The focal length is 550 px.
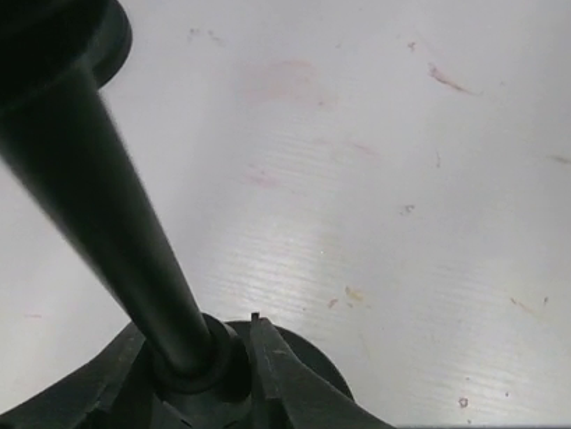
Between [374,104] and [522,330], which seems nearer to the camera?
[522,330]

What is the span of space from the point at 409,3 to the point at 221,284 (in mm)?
243

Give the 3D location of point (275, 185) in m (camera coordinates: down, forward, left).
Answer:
(-0.017, 0.321, 0.006)

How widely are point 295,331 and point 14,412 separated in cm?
20.5

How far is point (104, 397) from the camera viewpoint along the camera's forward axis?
0.089 meters

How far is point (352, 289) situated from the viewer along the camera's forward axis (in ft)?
0.944

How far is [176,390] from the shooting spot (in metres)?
0.123

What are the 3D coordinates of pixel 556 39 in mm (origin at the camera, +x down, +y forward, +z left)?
(-111, 381, -173)

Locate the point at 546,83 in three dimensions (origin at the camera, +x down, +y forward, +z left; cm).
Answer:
(-8.0, 36.2, -16.0)

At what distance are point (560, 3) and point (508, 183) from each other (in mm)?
155

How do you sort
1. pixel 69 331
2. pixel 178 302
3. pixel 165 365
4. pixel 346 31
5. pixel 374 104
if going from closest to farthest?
1. pixel 178 302
2. pixel 165 365
3. pixel 69 331
4. pixel 374 104
5. pixel 346 31

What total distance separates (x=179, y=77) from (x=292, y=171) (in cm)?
10.5

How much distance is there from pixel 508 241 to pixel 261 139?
0.150 metres

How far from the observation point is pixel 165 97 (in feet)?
1.164

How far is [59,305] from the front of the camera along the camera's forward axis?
0.280 m

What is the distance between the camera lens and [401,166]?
0.328m

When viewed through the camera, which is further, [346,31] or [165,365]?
[346,31]

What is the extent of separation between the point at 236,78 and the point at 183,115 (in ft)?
0.144

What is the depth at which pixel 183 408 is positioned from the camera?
5.05 inches

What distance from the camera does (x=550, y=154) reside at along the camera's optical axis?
334mm

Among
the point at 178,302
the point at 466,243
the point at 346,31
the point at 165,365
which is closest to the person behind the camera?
the point at 178,302

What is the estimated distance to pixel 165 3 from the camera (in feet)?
1.312

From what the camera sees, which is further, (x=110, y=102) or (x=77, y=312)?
(x=110, y=102)
